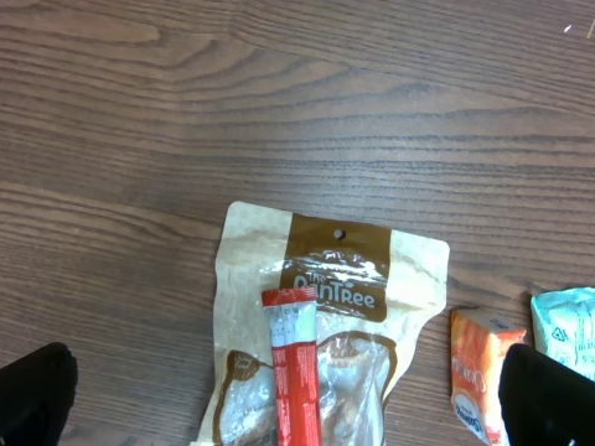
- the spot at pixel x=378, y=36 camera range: 275 millimetres
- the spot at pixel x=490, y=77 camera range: 281 millimetres
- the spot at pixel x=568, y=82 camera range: 284 millimetres
